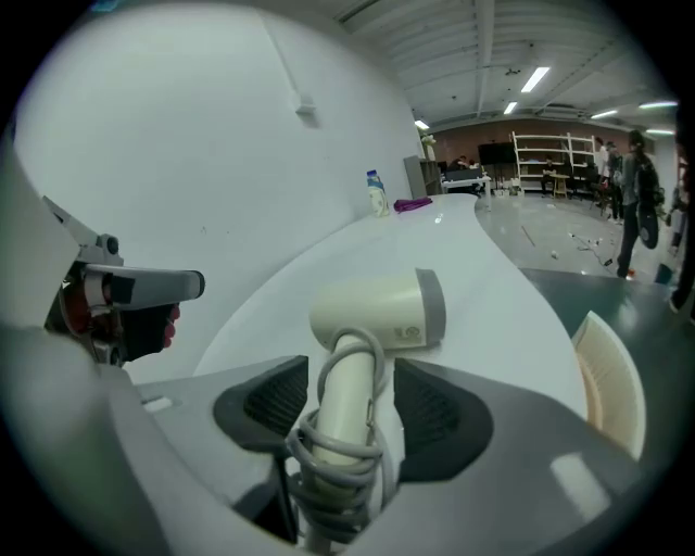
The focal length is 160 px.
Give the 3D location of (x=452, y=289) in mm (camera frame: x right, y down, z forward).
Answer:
(140, 18, 204)

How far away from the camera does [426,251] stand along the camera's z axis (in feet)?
1.033

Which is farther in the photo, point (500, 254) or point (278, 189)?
point (278, 189)

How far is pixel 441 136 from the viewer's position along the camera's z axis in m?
3.777

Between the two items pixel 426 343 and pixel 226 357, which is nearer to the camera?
pixel 426 343

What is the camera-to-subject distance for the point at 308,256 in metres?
0.524

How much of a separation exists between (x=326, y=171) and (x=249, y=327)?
0.675m

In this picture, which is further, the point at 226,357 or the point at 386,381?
the point at 226,357

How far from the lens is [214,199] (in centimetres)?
35.5

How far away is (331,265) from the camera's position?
0.402m

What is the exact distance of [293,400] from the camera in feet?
0.243

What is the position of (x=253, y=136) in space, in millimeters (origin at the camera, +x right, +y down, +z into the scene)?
(-319, -464, 396)

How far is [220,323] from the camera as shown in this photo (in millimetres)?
394

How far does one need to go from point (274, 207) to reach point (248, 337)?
16.54 inches

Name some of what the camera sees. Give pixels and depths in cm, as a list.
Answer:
- hair dryer (374, 315): 12.9 cm

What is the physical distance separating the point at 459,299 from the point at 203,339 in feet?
1.943

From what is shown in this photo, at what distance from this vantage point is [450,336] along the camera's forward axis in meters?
0.150

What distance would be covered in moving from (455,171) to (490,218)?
1.374 meters
